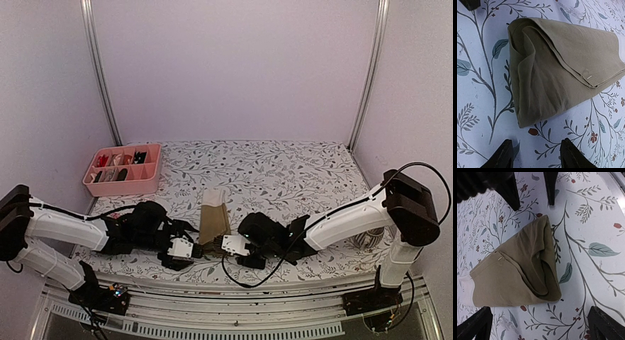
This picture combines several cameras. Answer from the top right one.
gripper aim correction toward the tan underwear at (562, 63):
Right by 2.8 cm and up by 5.4 cm.
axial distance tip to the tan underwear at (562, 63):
5.9 cm.
